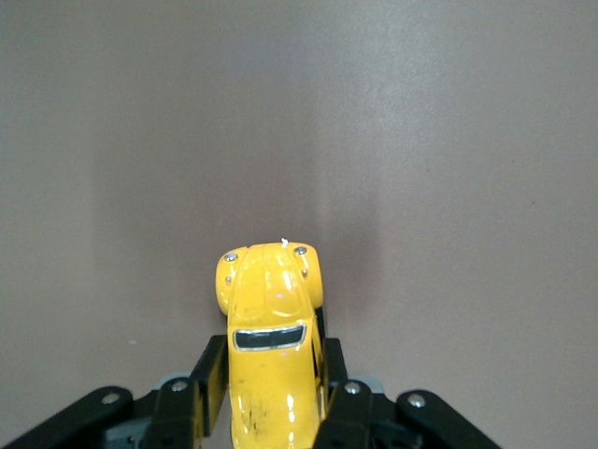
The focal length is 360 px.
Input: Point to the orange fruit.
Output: No orange fruit visible.
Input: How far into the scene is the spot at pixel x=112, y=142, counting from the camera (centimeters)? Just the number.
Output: 18.5
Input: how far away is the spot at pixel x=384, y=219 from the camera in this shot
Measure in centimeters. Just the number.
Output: 17.8
